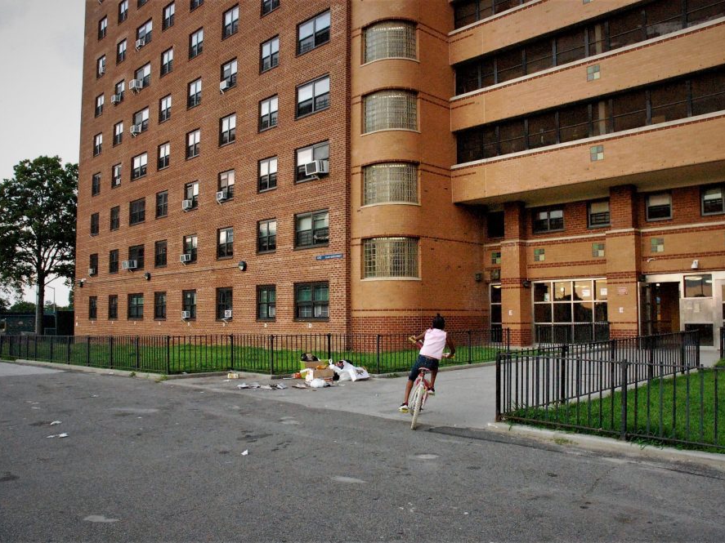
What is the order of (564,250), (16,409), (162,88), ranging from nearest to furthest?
(16,409)
(564,250)
(162,88)

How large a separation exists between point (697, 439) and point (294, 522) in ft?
16.9

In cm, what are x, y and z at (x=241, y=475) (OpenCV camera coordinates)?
(-129, 219, 630)

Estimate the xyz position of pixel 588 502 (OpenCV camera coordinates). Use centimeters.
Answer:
(209, 213, 532)

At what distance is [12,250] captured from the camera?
55.0 metres

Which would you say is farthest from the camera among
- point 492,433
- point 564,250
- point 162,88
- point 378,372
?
point 162,88

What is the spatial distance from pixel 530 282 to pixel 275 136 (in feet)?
45.6

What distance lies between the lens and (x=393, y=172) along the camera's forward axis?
2425cm

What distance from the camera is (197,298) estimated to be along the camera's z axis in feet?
106

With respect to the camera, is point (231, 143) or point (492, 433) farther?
point (231, 143)

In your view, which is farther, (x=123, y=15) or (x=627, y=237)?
(x=123, y=15)

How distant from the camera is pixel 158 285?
35545 mm

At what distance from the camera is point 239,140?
30346 millimetres

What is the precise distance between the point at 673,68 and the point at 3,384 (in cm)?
2348

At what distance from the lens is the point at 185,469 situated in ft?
21.7

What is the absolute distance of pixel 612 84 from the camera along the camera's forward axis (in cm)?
2194

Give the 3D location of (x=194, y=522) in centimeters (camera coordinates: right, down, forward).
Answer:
(-139, 208, 488)

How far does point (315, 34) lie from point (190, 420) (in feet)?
71.8

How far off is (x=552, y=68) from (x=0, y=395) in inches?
856

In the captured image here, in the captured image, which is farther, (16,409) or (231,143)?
(231,143)

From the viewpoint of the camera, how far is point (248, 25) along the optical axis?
100ft

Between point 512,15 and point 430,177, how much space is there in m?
7.75

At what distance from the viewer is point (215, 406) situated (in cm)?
1145
